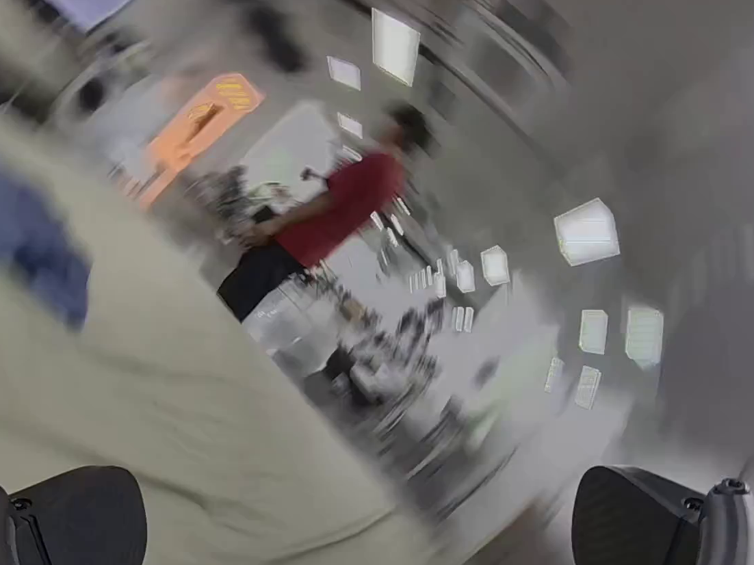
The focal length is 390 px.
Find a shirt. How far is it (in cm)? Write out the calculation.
Location: (360, 189)
Edge pixels: (287, 251), (395, 158)
Apparent span = √((395 − 287)² + (251 − 158)²) = 143 px
Actual span ≈ 65.5 cm
Distance from the camera = focal length × actual span ÷ apparent span = 390 × 65.5 ÷ 143 = 178.6 cm
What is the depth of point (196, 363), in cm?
79.1
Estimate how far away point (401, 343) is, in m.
4.426
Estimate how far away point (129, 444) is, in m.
0.414
